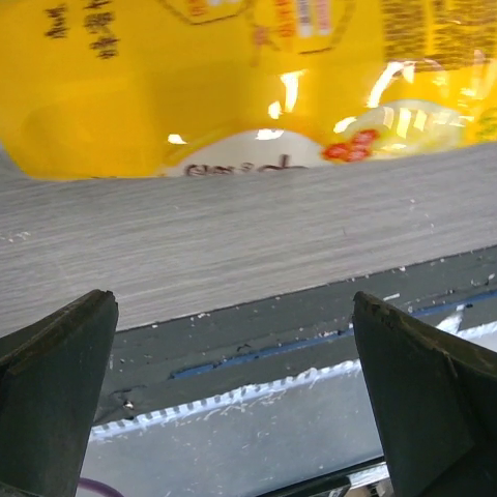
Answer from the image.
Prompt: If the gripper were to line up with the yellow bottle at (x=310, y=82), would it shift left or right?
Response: right

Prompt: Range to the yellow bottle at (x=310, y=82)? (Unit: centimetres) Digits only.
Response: 9.7

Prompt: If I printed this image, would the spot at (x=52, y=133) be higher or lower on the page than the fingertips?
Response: higher

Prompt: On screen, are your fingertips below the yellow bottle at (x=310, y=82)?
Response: yes

